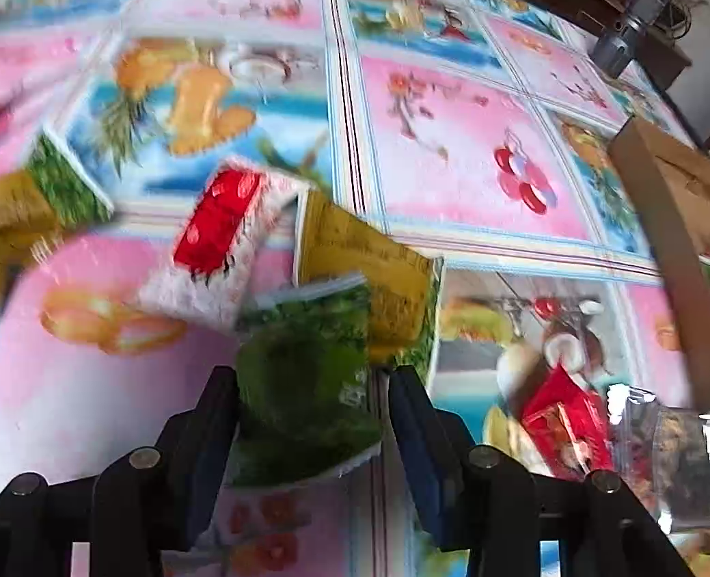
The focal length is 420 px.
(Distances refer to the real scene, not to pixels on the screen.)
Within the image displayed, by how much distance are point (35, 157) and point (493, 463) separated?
16.8cm

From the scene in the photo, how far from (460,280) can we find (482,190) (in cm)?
5.9

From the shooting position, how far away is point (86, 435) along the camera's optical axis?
0.347 feet

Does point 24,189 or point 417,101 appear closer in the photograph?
point 24,189

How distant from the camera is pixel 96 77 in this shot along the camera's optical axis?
173 millimetres

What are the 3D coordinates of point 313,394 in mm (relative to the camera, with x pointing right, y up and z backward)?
(-10, -26, -100)

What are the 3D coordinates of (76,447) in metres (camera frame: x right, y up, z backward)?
(-0.085, -0.051, -0.103)

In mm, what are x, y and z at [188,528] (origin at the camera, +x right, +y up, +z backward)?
(-28, -43, -61)

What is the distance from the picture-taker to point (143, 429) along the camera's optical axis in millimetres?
113

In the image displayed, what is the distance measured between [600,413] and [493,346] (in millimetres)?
66

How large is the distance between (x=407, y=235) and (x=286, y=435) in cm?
10.5

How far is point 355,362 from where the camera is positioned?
0.106 m

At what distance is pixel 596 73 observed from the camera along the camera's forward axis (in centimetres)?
37.3

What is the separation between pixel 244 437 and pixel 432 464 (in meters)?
0.047

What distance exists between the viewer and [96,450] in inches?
4.13

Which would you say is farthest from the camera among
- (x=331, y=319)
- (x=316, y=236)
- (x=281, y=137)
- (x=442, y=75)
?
(x=442, y=75)

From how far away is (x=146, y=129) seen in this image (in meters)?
0.165

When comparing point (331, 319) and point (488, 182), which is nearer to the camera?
point (331, 319)

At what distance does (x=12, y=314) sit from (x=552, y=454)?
0.203 meters

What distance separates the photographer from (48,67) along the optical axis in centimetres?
16.8

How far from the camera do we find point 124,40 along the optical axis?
19.2 cm

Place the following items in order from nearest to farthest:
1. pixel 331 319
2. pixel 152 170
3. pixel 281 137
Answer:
pixel 331 319
pixel 152 170
pixel 281 137

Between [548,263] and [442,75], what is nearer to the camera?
[548,263]
